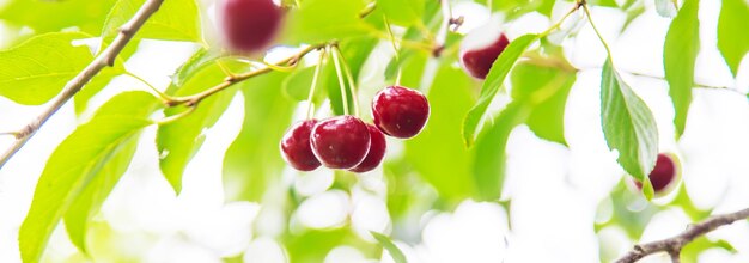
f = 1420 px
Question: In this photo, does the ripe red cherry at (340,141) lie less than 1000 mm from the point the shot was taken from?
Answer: Yes.

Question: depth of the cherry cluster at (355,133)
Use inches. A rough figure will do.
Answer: 19 in.

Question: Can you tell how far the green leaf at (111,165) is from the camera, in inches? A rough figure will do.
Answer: 22 in.

